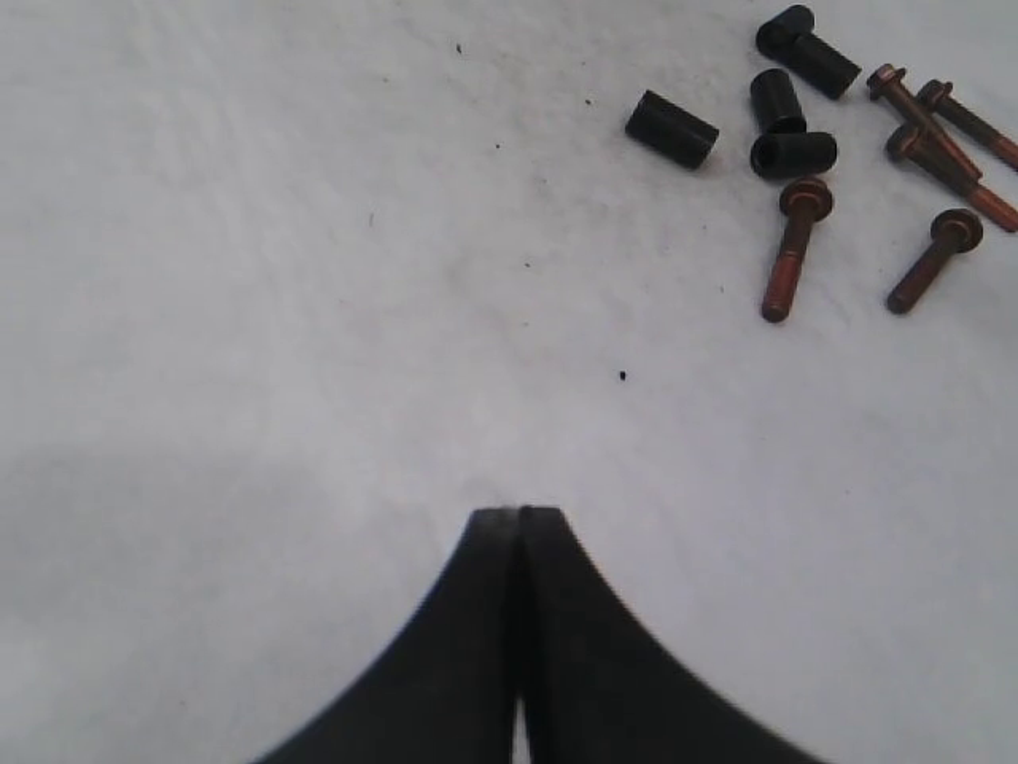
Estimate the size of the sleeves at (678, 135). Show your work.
Real size ≈ 3.3 cm
Opposite edges: (635, 110), (708, 153)
Size in the image = sqrt((708 - 635)^2 + (153 - 110)^2) = 85 px
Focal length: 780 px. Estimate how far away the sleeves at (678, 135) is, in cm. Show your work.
Depth = focal length * real size / size in the image = 780 * 3.3 / 85 = 30.3 cm
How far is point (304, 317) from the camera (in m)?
0.212
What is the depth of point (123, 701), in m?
0.148
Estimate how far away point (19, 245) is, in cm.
19.7
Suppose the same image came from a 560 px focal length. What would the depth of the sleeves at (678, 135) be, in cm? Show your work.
Depth = focal length * real size / size in the image = 560 * 3.3 / 85 = 21.7 cm
